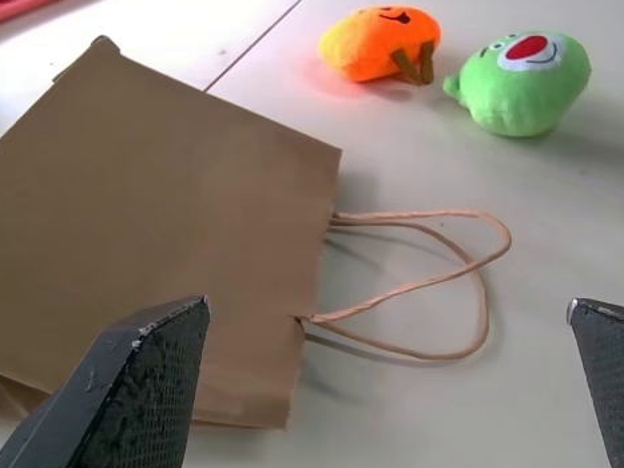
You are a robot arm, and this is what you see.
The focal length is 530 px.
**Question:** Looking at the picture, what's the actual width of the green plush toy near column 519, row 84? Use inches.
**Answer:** 3.2 inches.

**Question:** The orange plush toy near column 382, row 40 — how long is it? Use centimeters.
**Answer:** 8.6 centimeters.

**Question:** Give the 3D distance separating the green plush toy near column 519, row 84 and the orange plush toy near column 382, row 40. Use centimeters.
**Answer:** 10.5 centimeters.

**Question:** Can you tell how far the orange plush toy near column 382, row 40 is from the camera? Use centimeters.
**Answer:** 37.8 centimeters.

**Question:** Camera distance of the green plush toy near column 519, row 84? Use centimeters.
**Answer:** 33.7 centimeters.

